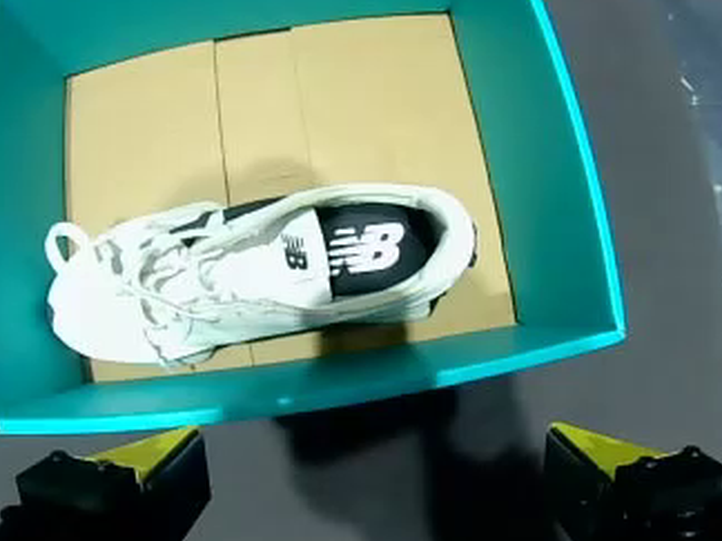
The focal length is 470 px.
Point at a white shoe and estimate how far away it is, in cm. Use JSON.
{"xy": [277, 263], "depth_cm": 25.9}
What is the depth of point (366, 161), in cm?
36.8
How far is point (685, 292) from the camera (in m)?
0.402
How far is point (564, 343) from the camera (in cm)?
23.0
